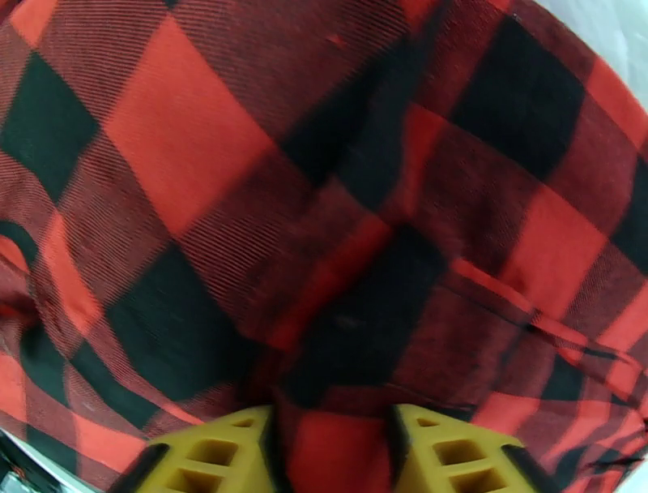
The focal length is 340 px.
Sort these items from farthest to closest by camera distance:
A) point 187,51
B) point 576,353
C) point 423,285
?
point 576,353
point 423,285
point 187,51

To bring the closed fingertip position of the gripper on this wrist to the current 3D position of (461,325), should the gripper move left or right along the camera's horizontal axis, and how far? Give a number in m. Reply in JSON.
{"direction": "right", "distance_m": 0.034}

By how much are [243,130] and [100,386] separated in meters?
0.101

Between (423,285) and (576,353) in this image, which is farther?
(576,353)

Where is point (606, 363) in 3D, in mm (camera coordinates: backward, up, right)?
(-117, -57, 135)

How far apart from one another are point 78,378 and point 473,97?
159 mm

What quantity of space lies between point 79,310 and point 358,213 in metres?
0.094

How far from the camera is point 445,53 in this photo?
73 millimetres

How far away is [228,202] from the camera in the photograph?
3.10 inches

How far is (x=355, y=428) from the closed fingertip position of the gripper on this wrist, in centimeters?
0.8

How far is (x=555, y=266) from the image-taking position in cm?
9.6

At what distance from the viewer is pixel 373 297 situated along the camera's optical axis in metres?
0.083

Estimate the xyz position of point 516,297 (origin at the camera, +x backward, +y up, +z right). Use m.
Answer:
(-0.096, -0.016, 0.058)

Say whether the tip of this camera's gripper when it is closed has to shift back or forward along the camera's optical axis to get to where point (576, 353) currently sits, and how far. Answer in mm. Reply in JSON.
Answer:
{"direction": "forward", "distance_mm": 22}

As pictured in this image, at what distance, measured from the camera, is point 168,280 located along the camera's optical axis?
0.084 m

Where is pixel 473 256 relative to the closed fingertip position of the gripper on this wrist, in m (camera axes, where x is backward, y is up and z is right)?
(-0.002, 0.047, 0.037)

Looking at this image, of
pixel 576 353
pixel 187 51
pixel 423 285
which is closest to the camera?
pixel 187 51

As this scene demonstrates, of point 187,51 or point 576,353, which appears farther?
point 576,353

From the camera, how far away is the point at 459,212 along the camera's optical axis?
8.9 centimetres

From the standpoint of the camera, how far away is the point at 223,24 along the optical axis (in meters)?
0.063

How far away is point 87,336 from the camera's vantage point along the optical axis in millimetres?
88

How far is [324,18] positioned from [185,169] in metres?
0.050

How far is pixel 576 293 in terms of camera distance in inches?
3.97

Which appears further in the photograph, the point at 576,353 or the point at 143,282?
the point at 576,353

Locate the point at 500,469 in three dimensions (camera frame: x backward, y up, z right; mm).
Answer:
(-53, -46, 35)

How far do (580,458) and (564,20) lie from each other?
222 millimetres

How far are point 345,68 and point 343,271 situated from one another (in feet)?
0.158
